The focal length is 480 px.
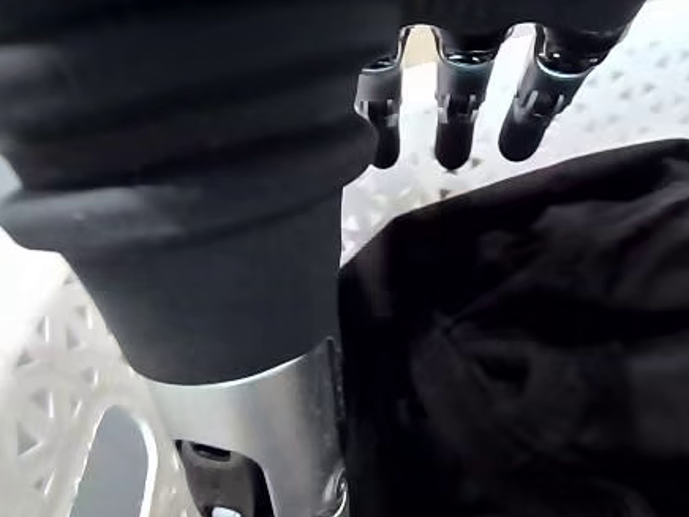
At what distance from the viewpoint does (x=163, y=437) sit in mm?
128

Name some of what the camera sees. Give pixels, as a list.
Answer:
- black garment (602,361)

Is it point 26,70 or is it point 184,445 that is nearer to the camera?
point 26,70

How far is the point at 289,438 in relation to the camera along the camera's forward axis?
69mm

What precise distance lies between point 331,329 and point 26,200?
39mm

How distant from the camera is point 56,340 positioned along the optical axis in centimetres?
10.0

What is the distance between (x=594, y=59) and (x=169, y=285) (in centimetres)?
9.5

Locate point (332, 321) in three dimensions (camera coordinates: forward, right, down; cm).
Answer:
(6.9, -0.2, 0.9)

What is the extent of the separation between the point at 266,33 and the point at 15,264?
8.6cm

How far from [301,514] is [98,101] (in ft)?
0.207

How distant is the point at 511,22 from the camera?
0.075 meters

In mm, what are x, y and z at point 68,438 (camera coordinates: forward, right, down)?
(95, -53, 35)

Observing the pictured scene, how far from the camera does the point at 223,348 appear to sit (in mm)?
61

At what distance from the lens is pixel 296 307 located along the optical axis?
0.063 m

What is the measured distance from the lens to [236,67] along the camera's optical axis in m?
0.049

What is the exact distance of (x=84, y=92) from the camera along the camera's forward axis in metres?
0.047

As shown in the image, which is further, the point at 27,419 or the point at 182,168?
the point at 27,419
